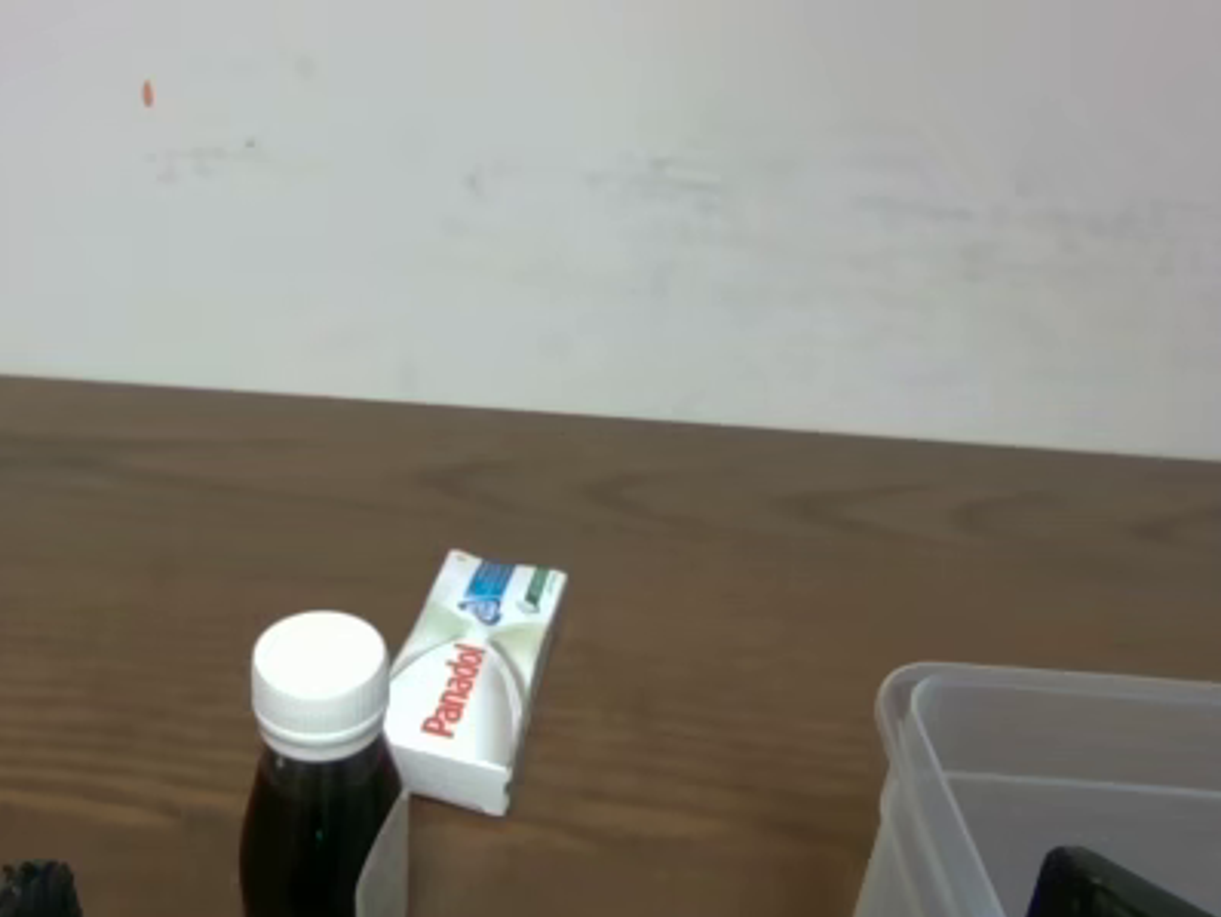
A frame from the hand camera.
Confirm or deny: the white cap seen at x=317, y=654 is wider than 6 centimetres. Reply YES or NO. Answer: NO
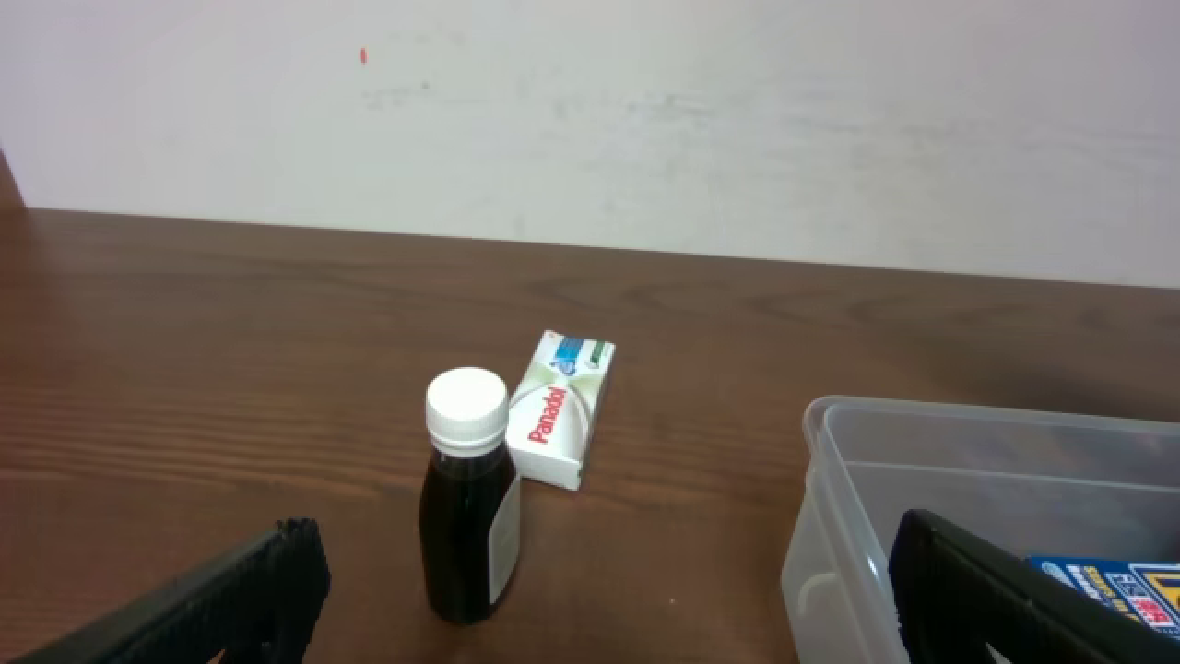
Confirm or deny: the bottle seen at x=469, y=506 is wider than 2 centimetres. Reply YES or NO. Answer: YES
